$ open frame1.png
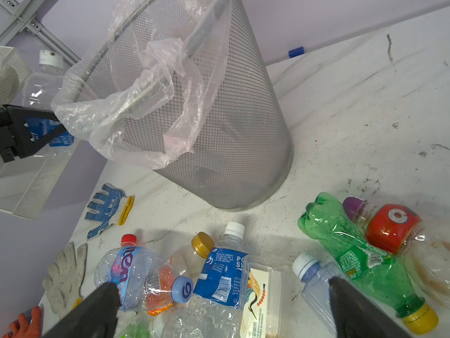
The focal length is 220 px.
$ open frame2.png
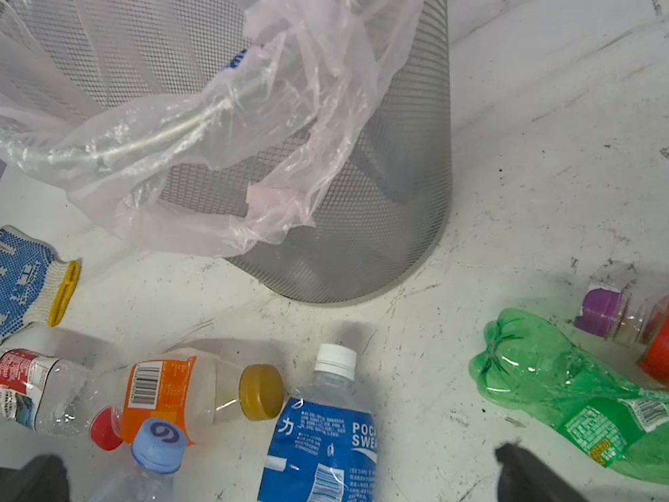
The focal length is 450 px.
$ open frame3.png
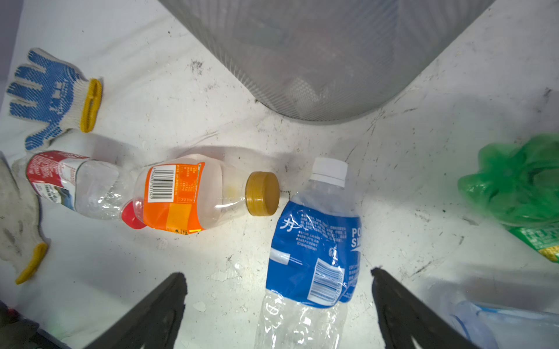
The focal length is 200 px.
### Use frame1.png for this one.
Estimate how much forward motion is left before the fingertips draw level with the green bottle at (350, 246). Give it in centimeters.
roughly 13.6 centimetres

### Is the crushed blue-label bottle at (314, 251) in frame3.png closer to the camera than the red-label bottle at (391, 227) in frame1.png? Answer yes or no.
yes

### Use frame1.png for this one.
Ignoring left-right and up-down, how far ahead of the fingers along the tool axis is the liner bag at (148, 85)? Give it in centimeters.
roughly 12.0 centimetres

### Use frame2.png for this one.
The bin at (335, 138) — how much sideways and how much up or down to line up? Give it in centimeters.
2.6 centimetres right, then 3.1 centimetres up

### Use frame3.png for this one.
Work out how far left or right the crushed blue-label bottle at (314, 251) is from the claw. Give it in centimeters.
3.2 centimetres right

